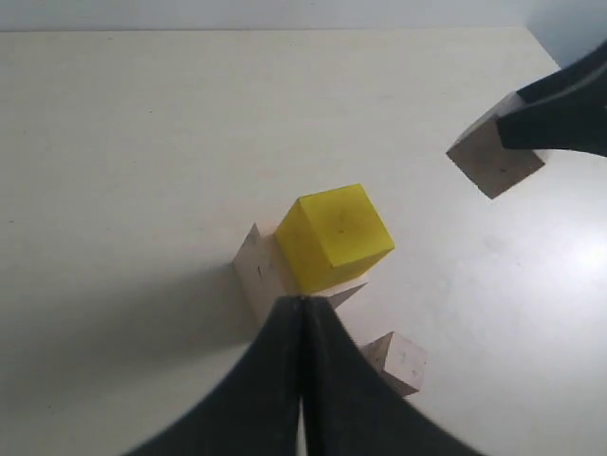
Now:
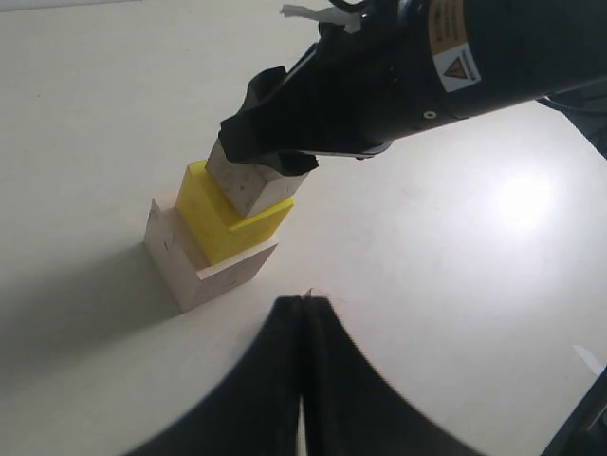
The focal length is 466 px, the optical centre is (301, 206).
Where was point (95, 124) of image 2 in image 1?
[198, 146]
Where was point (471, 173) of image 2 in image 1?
[556, 232]
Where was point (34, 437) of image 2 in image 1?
[119, 443]
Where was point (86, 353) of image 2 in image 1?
[173, 366]
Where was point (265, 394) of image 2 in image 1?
on the gripper
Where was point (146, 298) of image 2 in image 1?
[231, 319]
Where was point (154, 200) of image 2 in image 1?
[255, 225]
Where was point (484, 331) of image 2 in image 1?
[563, 401]
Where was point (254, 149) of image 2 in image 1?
moved
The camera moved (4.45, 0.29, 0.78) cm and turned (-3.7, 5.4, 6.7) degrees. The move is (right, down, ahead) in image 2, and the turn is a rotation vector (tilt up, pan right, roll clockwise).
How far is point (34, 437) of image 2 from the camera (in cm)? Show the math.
Same point in image 1: (119, 443)
Lens distortion: small
Without the rotation = (119, 443) rotated by (3.7, -5.4, -6.7) degrees = (101, 437)
Disparity in x = 101 - 34 = 67 px
Pixels from centre = 101 - 301 = -200 px
Depth = (focal length × move right - pixels from centre × move ahead) / disparity = (466 × 4.45 - (-200) × 0.78) / 67 = (2073.7 - (-156)) / 67 = 2229.7 / 67 = 33.3 cm
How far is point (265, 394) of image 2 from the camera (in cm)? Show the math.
Same point in image 1: it moves with the camera, so can't triangulate
Depth ≈ 7.3 cm
